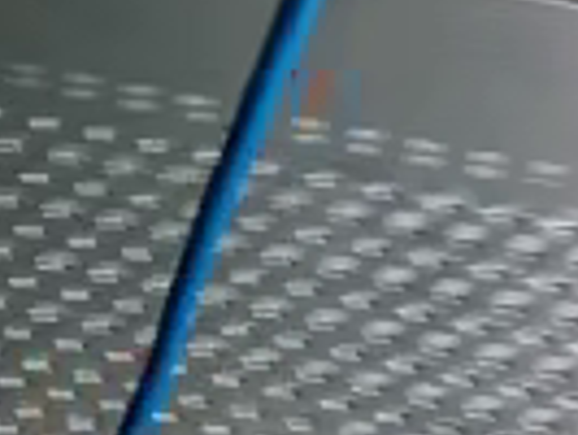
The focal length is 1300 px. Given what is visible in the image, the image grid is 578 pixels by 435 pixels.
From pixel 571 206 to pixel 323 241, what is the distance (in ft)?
0.271

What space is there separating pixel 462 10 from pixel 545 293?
0.330 ft

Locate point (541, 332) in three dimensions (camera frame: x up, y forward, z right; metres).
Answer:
(-0.041, 0.472, 0.087)

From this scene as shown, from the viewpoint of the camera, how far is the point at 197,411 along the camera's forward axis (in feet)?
1.588

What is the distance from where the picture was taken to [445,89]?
1.490 ft

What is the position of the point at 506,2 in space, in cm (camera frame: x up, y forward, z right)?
(6.8, 44.6, 6.9)

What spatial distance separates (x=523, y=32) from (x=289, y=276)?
0.111m

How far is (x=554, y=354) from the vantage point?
0.474 m

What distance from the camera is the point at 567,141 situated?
456 millimetres

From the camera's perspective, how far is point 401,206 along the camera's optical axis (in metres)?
0.464

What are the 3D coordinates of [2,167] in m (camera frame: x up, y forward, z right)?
(0.019, 0.466, -0.103)

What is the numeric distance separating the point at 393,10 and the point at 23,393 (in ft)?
0.631

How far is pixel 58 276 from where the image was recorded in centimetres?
47.5

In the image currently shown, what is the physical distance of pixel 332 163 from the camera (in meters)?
0.461

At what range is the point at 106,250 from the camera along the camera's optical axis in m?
0.472

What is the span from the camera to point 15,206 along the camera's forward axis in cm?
46.9

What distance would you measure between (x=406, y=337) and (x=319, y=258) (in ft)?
0.138
